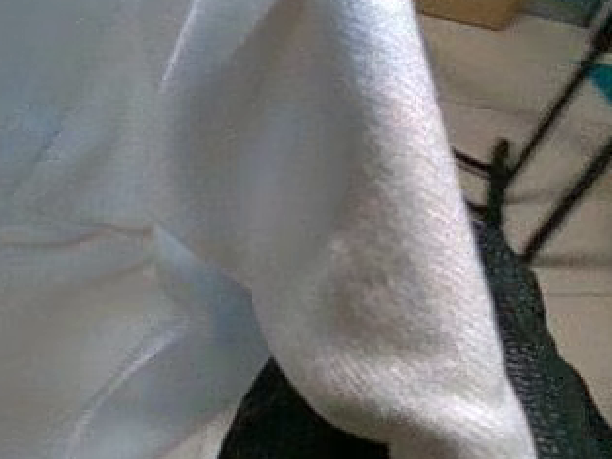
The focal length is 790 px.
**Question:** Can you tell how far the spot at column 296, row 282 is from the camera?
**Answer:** 6.4cm.

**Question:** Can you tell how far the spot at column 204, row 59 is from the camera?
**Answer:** 6.6cm.

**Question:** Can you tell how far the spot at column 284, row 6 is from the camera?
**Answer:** 6.2cm.

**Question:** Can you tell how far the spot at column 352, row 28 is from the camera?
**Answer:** 5.8cm.

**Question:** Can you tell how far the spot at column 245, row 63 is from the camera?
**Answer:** 6.4cm.

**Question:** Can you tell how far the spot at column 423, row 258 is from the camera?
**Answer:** 5.8cm.

